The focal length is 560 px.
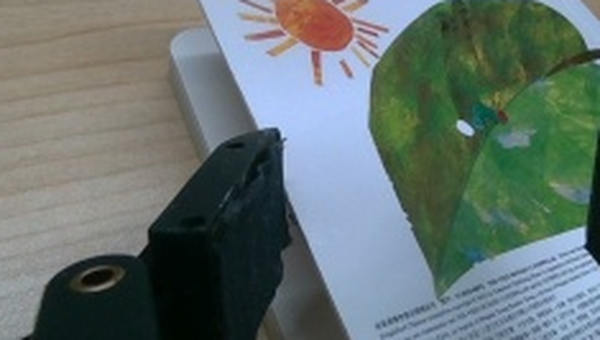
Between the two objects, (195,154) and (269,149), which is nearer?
(269,149)

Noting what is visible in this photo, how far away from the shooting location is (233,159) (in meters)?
0.09

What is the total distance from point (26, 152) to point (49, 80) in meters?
0.02

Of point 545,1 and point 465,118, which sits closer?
point 465,118

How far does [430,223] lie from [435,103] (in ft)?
0.16

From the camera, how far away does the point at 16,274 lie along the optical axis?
0.422 feet

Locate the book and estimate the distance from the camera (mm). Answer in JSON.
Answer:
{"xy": [445, 177], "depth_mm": 133}

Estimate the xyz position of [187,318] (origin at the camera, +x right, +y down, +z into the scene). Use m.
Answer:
(-0.014, 0.018, 0.074)

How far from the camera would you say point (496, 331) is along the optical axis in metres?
0.10

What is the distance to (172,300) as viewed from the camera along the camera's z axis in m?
0.07

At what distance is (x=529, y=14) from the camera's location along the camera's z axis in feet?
0.66

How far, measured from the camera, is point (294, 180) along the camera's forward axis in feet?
0.37

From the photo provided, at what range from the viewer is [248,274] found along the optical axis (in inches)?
3.22

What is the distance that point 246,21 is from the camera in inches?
5.75

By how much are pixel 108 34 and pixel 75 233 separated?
0.07 metres

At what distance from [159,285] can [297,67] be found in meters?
0.08

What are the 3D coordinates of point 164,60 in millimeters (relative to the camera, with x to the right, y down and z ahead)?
(-40, -33, 173)
